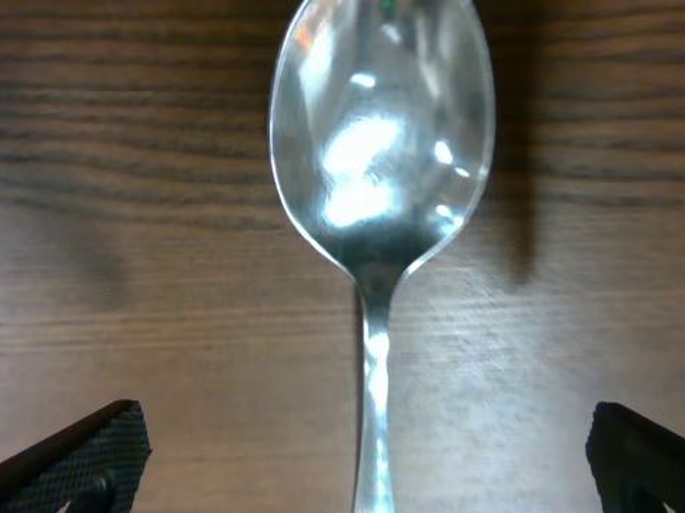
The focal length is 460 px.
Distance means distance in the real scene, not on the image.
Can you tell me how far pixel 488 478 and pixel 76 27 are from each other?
0.522ft

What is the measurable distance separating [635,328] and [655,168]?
0.04 metres

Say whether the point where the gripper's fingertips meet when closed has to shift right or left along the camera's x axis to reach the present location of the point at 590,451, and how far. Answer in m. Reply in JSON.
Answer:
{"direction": "right", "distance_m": 0.047}

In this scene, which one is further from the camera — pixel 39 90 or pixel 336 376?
pixel 336 376

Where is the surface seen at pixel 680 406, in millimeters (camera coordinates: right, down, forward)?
(98, 44, 130)

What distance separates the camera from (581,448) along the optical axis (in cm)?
13.8

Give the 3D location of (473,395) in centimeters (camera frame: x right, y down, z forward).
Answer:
(3.7, 3.9, 12.9)

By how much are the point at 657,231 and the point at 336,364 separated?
8.5 cm

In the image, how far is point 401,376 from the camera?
0.12m

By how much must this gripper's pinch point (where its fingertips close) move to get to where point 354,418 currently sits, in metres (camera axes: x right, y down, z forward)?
(0.000, 0.012, 0.038)

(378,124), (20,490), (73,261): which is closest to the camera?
(20,490)

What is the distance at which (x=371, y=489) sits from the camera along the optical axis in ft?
0.48

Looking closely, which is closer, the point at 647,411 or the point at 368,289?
the point at 368,289

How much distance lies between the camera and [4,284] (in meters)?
0.11

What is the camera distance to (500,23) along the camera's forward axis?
0.08m

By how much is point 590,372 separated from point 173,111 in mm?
122

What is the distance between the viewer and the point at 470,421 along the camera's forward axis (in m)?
0.13

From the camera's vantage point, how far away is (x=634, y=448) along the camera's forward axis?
3.03 inches

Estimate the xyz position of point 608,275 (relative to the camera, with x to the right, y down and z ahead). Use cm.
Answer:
(6.5, 0.5, 10.9)

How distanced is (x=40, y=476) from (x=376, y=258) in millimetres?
69

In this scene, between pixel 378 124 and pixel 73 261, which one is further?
pixel 73 261

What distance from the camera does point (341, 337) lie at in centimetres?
11.9

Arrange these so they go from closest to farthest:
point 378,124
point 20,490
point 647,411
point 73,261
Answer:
point 20,490 → point 378,124 → point 73,261 → point 647,411

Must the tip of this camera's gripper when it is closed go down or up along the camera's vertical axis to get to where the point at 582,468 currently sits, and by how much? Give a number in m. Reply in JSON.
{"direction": "down", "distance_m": 0.033}

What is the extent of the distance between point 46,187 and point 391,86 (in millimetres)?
76

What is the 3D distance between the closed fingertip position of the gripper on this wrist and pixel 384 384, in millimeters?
32

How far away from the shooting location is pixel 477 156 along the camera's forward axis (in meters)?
0.09
